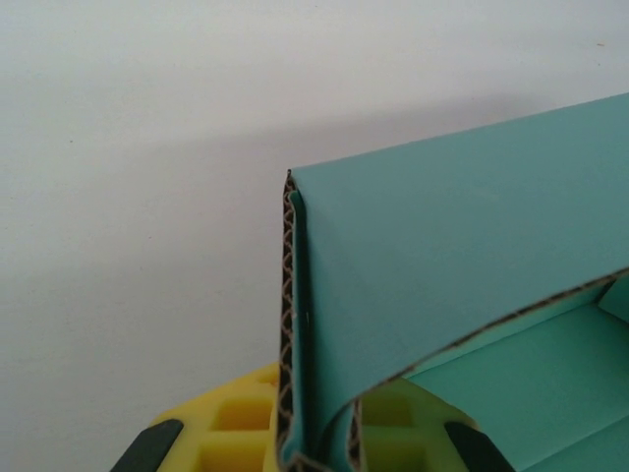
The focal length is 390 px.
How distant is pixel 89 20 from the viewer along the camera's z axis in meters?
0.184

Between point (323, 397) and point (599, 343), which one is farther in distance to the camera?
point (599, 343)

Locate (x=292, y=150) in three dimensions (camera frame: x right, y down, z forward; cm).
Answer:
(-0.9, -3.9, 17.6)

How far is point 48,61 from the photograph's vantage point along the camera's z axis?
16.9cm

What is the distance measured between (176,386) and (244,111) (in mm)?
121

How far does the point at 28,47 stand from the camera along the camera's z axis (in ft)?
0.559

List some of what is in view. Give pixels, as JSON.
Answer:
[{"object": "card", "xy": [442, 256]}]

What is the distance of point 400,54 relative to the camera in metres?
0.220

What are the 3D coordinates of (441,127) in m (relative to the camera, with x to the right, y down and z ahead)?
(0.069, -0.057, 0.202)

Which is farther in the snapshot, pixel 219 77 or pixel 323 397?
pixel 219 77

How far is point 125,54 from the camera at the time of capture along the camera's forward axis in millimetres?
180

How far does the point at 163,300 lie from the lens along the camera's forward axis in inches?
5.43

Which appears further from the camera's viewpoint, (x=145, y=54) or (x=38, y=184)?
(x=145, y=54)

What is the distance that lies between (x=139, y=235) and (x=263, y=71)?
104 mm

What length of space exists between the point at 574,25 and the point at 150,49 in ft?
0.933

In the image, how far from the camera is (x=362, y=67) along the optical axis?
0.684 ft

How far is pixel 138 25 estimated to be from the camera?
189 mm
